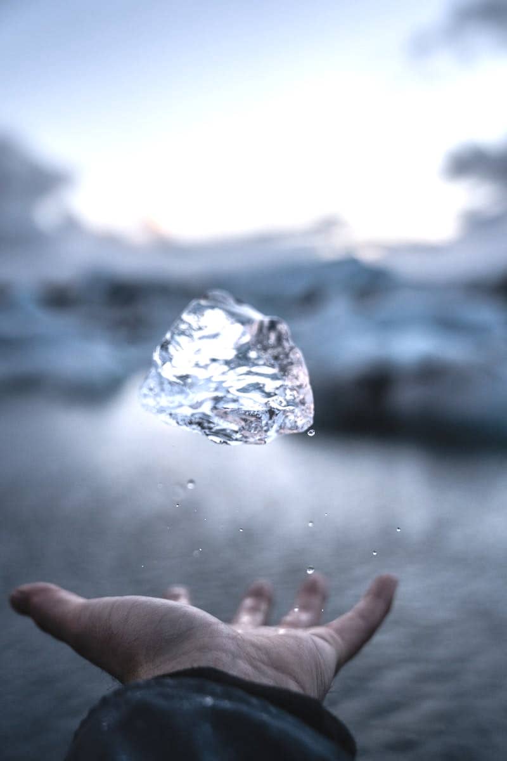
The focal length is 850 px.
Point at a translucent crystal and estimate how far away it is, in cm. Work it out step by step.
Location: (229, 374)
Edge pixels: (157, 347), (312, 404)
Apparent span = √((312 − 157)² + (404 − 347)²) = 165 px
Actual span ≈ 7.8 cm
Depth = focal length × actual span ÷ apparent span = 850 × 7.8 ÷ 165 = 40.2 cm
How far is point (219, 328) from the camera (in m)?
0.409
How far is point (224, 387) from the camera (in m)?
0.392
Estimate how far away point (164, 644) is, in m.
0.318
